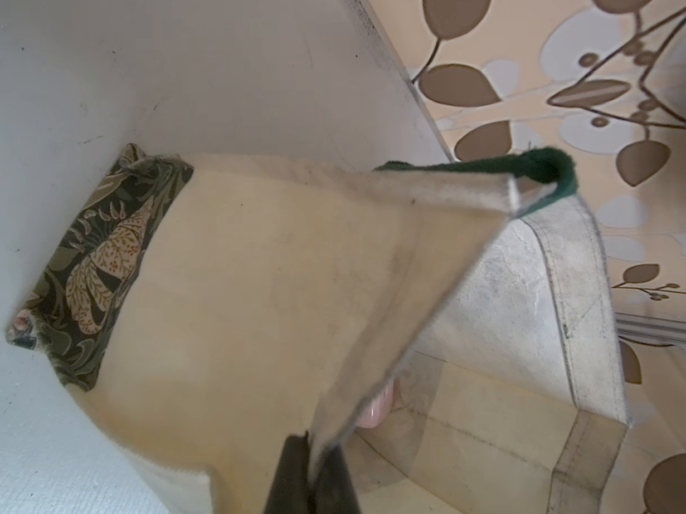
### In this picture, how far from the camera is the spot at pixel x=648, y=302? Use a full sentence.
In this image, the depth of the spot at pixel x=648, y=302 is roughly 756 mm.

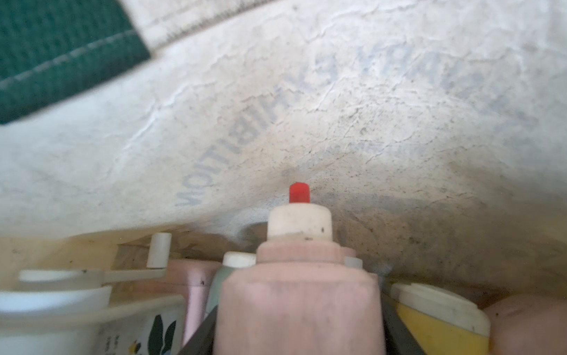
### In this picture, how far from the camera is the cream cap at x=447, y=306? Use a full sentence.
In this image, the depth of the cream cap at x=447, y=306 is roughly 120 mm.

